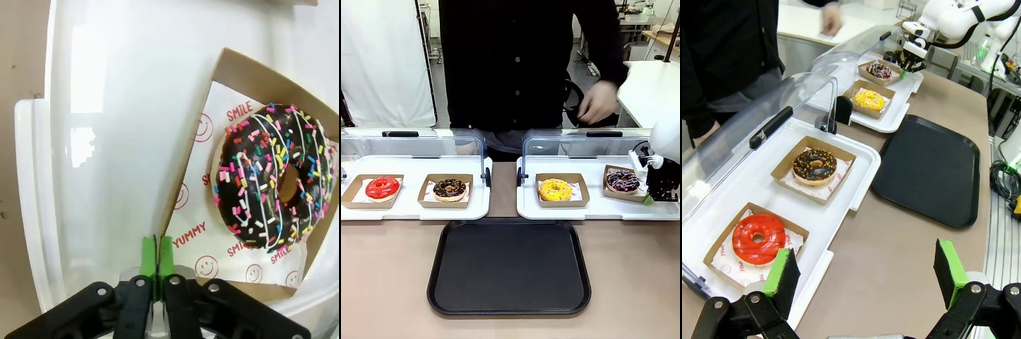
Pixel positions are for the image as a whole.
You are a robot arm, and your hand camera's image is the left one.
Say the depth of the dish seen at (191, 159). In inches, please. Tell me briefly.
Roughly 6.1 inches.
closer to camera: the point at (29, 221) or the point at (307, 300)? Answer in a sentence.
That would be the point at (29, 221).
For the log: distance between the dish seen at (191, 159) and the point at (48, 71)? In inches, please. Tell me briefly.
roughly 3.8 inches
How far does the camera sit from the point at (48, 71)? In inches, please. Answer in a sentence.
The point at (48, 71) sits about 4.5 inches away.
